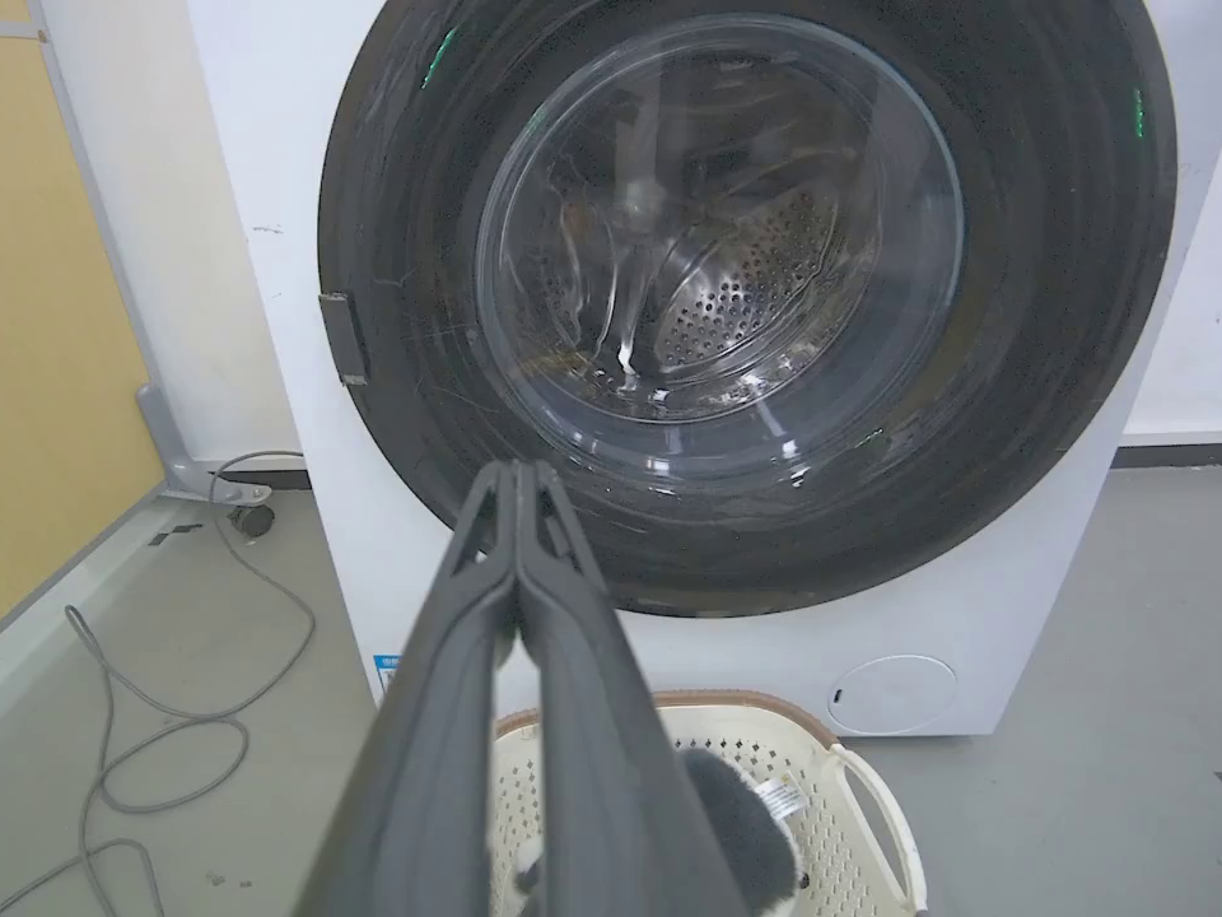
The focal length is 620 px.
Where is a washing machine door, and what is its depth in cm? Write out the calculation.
Location: (1044, 320)
Edges: (323, 309), (1147, 309)
Apparent size = 1147 - 323 = 824 px
Real size ~ 48.7 cm
Depth = focal length * real size / apparent size = 620 * 48.7 / 824 = 36.6 cm
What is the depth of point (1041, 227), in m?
0.338
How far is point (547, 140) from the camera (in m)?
0.386
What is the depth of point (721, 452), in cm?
49.1
